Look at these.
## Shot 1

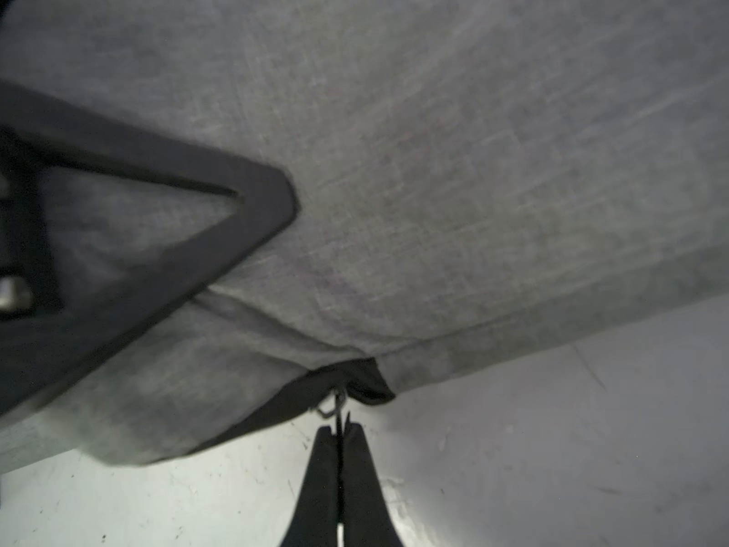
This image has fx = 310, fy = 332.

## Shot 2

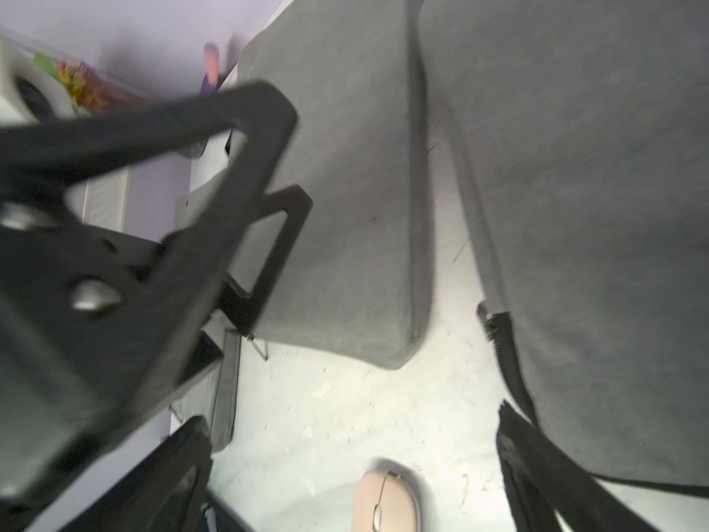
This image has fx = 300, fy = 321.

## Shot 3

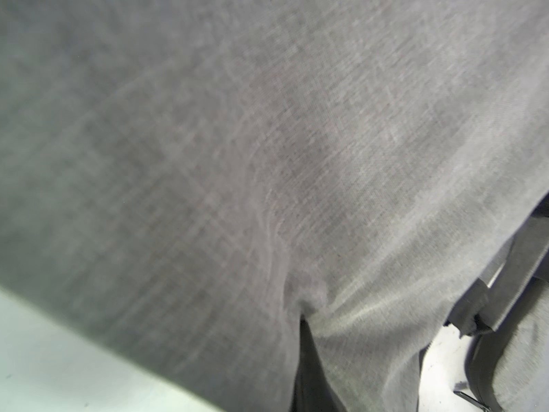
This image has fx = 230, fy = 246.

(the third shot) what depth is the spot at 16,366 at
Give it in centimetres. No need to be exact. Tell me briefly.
8 centimeters.

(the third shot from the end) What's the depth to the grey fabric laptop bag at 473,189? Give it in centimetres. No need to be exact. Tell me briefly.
Approximately 7 centimeters.

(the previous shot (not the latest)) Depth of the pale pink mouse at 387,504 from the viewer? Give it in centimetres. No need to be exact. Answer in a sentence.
Its depth is about 22 centimeters.

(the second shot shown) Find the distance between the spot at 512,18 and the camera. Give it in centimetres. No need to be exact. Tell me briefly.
About 18 centimeters from the camera.

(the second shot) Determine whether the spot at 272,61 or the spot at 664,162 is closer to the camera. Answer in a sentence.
The spot at 664,162 is the nearer one.

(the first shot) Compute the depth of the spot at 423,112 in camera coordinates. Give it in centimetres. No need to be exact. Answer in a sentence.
The depth is 7 centimeters.

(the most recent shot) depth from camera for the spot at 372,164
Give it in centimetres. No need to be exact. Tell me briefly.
Close to 7 centimeters.

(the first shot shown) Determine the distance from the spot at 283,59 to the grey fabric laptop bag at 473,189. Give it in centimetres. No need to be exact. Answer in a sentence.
It comes to 6 centimeters.

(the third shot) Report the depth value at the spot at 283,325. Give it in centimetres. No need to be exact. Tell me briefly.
9 centimeters or so.

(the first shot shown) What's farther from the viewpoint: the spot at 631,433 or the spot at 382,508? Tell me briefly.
the spot at 631,433

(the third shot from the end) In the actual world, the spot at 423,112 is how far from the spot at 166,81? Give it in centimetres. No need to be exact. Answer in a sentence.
I get 7 centimeters.

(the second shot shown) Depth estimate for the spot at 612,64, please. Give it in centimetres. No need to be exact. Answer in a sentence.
It's roughly 15 centimeters from the lens.

